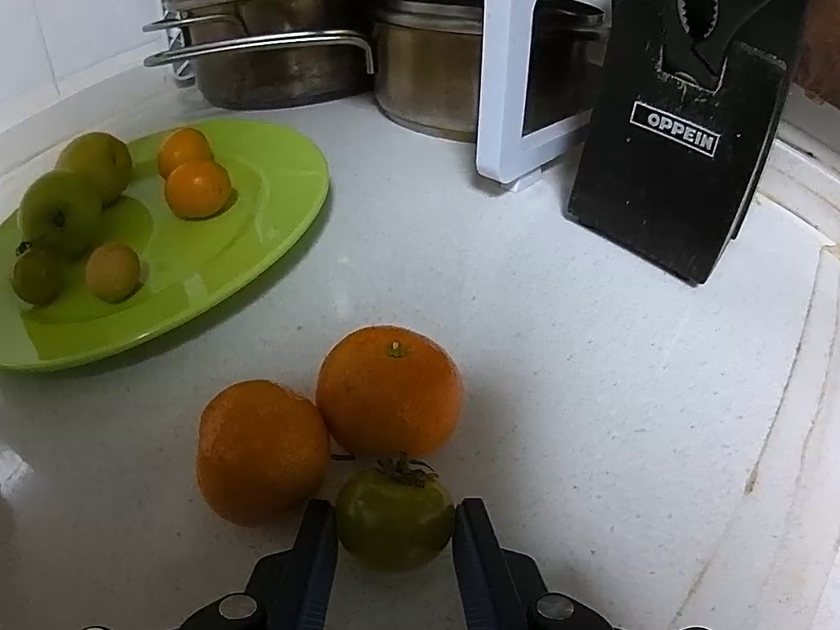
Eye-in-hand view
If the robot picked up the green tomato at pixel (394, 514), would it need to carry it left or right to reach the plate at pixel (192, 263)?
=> Left
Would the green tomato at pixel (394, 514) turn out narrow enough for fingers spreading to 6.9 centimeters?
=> Yes
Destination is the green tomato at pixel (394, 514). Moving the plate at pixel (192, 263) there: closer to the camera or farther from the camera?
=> Closer
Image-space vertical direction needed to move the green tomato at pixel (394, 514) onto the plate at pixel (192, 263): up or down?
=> Up
